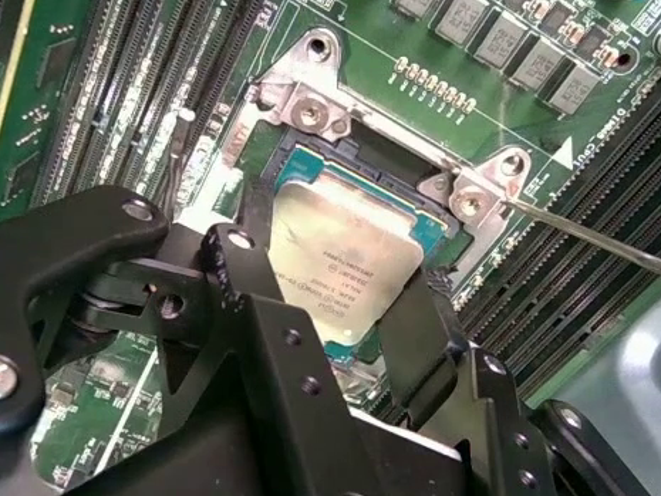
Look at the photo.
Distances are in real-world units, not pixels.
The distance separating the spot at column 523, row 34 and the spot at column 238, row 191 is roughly 8 centimeters.
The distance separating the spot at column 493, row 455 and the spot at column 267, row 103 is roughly 9 centimeters.
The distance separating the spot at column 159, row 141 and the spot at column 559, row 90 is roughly 9 centimeters.
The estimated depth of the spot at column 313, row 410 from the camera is 7 centimeters.
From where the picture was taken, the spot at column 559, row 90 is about 13 centimeters away.
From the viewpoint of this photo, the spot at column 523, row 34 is 12 centimeters away.
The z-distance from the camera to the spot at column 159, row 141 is 14 centimeters.
